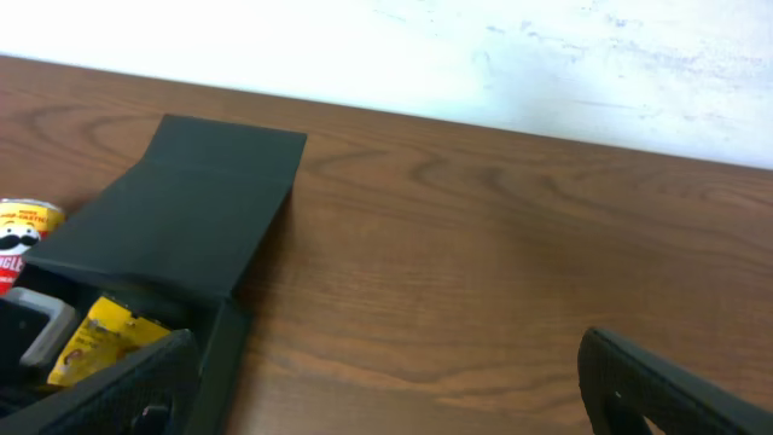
Prompt: Check the distance from my fingertips to the box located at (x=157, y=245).
[A] 8.0 inches
[B] 14.6 inches
Response: [B] 14.6 inches

